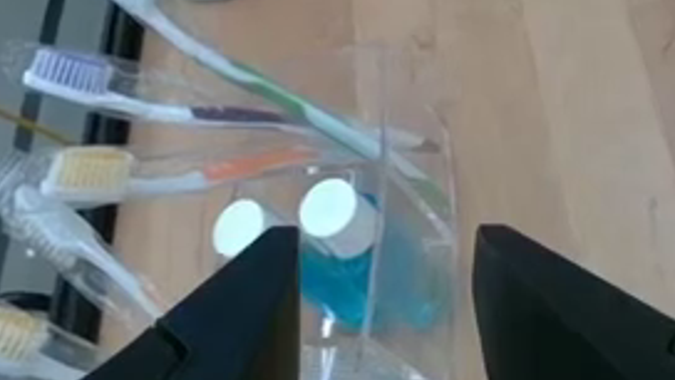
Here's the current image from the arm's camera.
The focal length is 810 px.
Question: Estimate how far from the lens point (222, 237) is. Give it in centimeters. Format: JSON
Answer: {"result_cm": 29.3}

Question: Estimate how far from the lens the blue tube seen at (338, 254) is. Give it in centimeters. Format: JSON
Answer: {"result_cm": 28.7}

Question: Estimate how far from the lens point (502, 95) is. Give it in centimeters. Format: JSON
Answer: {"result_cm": 38.0}

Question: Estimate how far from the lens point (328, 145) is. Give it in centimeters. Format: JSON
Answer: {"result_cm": 30.7}

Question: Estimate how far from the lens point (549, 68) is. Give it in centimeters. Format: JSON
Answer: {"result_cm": 37.5}

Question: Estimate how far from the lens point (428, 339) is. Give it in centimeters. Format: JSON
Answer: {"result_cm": 34.5}

